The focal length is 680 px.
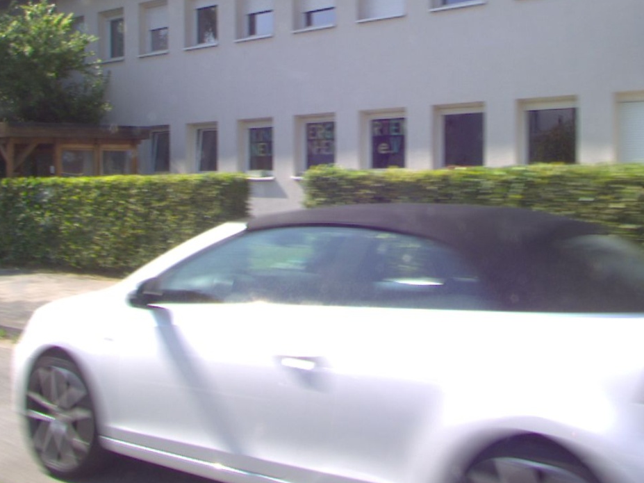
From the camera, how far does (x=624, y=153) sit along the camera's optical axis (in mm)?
10920

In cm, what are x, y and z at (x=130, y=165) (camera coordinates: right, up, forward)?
(-488, 189, 1773)

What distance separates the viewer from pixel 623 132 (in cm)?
1090

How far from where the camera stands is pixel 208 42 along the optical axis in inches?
671

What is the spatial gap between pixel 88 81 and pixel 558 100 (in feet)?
41.7

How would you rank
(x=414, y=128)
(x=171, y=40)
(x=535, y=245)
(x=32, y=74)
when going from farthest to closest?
(x=171, y=40)
(x=32, y=74)
(x=414, y=128)
(x=535, y=245)

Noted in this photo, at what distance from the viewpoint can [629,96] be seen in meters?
10.8

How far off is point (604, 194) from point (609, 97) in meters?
5.31

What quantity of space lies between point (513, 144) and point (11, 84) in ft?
35.5

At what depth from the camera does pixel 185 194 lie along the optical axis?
9620 millimetres

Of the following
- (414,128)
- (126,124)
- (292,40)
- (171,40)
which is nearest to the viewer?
(414,128)

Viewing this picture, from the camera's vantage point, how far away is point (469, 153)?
43.2 meters

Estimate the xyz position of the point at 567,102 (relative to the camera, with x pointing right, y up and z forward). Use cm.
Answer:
(423, 231, 1141)

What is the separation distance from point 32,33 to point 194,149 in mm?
4423

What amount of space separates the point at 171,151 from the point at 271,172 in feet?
8.32

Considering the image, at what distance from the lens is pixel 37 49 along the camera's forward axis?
14.8 meters

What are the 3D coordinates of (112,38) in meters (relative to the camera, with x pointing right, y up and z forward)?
(-5.63, 5.28, 18.40)

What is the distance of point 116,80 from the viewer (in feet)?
58.8

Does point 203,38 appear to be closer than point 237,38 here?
No

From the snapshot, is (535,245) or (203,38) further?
(203,38)

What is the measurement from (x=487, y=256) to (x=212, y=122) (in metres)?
14.1

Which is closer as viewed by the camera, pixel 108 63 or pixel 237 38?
pixel 237 38

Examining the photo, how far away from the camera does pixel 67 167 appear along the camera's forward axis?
14.2 metres
